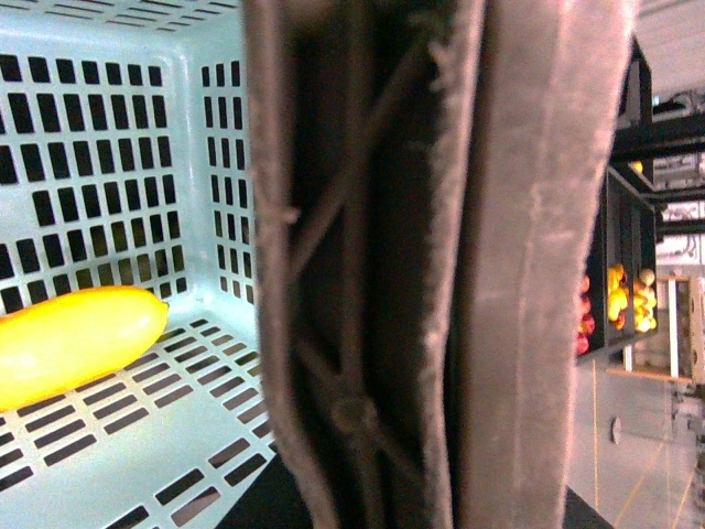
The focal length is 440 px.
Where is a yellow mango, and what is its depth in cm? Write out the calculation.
Pixel: (77, 343)
Opposite edges: (61, 297), (92, 381)
Apparent size = sqrt((92 - 61)^2 + (381 - 297)^2) = 90 px
Physical size ≈ 5.2 cm
Depth = focal length * physical size / apparent size = 440 * 5.2 / 90 = 25.4 cm
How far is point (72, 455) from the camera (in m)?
0.232
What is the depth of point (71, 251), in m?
0.279
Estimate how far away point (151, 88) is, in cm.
28.9
